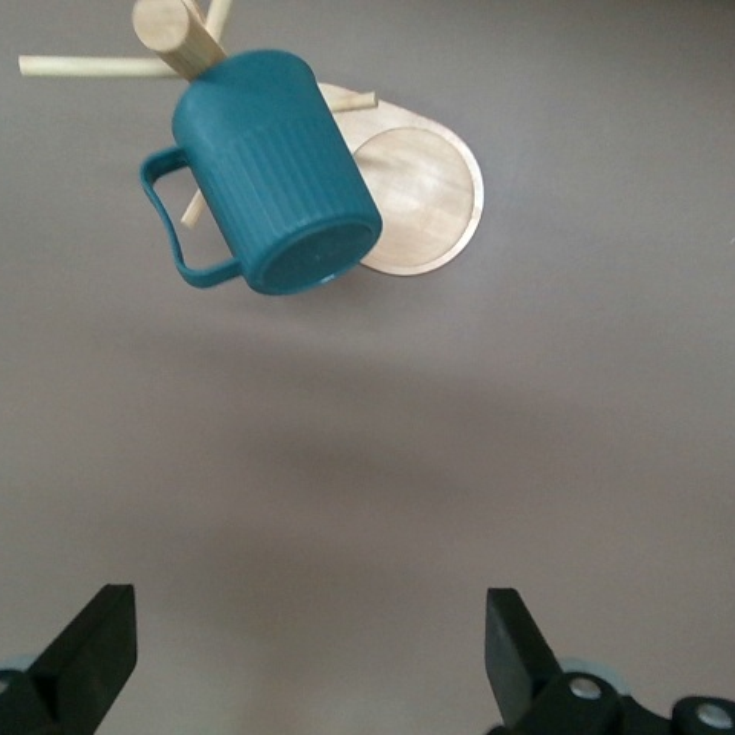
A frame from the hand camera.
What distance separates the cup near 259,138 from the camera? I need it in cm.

Around 27 centimeters

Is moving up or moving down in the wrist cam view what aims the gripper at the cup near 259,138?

Up

